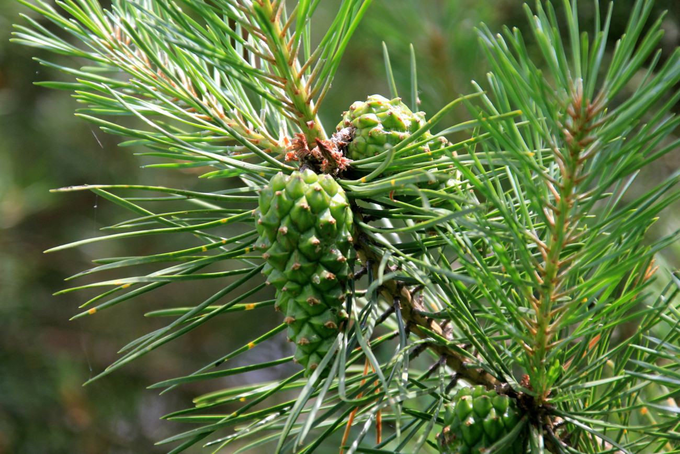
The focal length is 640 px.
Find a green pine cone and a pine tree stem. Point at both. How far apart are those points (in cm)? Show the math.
Green pine cone: at (306, 257), depth ≈ 14.9 cm
Pine tree stem: at (421, 320), depth ≈ 17.5 cm
Difference in the image plane ≈ 3.5 cm
Depth difference = 17.5 − 14.9 = 2.6 cm
Distance = √(difference in the image plane² + depth difference²) = √(3.5² + 2.6²) = 4.4 cm
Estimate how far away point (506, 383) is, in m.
0.167
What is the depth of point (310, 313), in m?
0.150
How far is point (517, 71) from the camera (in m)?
0.135
